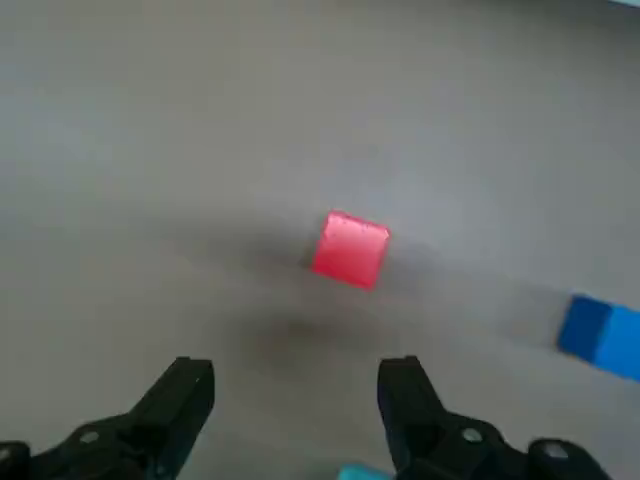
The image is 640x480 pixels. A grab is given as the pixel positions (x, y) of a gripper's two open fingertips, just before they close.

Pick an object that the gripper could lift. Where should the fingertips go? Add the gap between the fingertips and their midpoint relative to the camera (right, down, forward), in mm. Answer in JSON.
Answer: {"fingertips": [[309, 235], [391, 260]], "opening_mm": 72, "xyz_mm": [23, 4, 329]}

